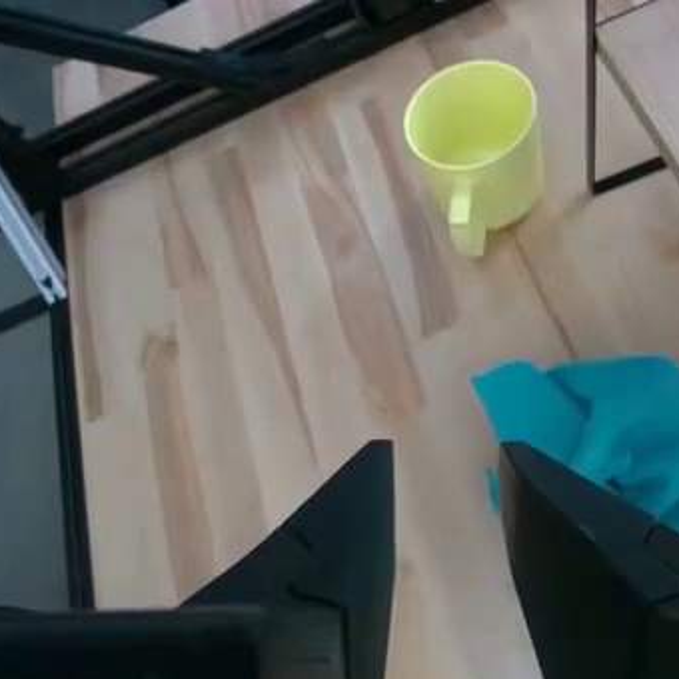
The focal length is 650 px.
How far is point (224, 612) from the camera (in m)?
0.036
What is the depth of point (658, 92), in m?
0.317
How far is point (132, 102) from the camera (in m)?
0.614
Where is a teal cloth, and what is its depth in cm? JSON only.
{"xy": [624, 418], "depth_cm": 34.3}
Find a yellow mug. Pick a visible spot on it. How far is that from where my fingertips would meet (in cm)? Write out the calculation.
Where the fingertips would meet: pixel (463, 467), depth: about 10.9 cm
Yellow mug: pixel (472, 132), depth: about 45.6 cm
Ahead = object depth - fingertip depth = 45.6 - 10.9 = 34.7 cm
Right of the fingertips: about 4.0 cm
Down from the fingertips: about -17.5 cm
Total distance = sqrt(ahead^2 + right^2 + down^2) = sqrt(34.7^2 + 4.0^2 + (-17.5)^2) = 39.1 cm
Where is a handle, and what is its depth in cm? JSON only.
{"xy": [468, 230], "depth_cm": 43.0}
